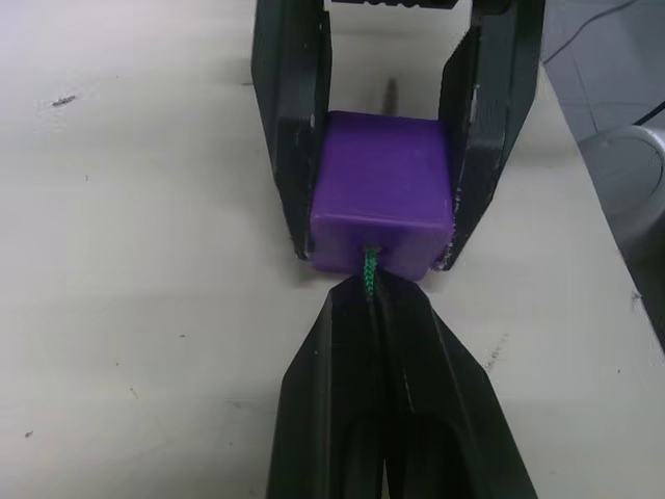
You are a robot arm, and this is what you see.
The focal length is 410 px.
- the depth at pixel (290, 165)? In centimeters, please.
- About 8.7 cm.
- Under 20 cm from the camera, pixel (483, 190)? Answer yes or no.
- Yes.
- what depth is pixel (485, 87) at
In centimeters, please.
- About 8.3 cm.
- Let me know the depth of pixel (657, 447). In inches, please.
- About 3.4 in.
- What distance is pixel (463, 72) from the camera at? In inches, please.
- About 3.5 in.
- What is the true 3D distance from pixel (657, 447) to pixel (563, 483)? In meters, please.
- About 0.023 m.
